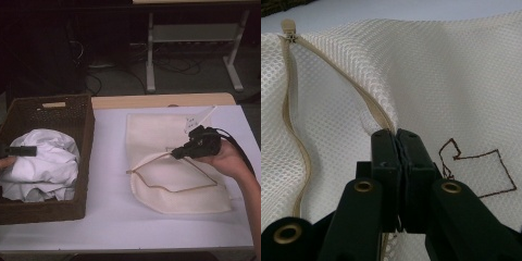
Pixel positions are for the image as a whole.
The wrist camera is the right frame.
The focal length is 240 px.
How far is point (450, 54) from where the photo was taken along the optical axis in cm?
25.0

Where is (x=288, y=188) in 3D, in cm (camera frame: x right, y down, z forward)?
(-7.3, 4.1, 16.2)

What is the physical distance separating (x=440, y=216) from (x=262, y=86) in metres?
0.131

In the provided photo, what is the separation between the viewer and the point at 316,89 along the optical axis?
158 millimetres

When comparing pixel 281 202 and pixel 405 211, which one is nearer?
pixel 405 211

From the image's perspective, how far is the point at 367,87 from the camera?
0.424 feet

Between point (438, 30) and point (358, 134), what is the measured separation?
0.541ft

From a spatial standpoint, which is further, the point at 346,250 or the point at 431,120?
the point at 431,120

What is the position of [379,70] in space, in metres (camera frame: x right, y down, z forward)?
(-0.008, -0.035, 0.138)

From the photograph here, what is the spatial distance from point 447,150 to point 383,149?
0.132m

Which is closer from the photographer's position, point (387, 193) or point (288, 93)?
point (387, 193)

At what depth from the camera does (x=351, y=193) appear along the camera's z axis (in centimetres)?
6.7

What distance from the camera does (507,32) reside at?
269 mm

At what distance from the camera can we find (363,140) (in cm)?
16.5

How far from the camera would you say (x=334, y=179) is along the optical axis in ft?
0.554

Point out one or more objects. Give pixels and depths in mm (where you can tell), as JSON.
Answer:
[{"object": "brown stitched square", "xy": [476, 171], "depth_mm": 203}, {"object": "mesh bag", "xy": [520, 82]}]

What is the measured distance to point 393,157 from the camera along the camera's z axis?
84 millimetres

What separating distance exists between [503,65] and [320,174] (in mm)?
207
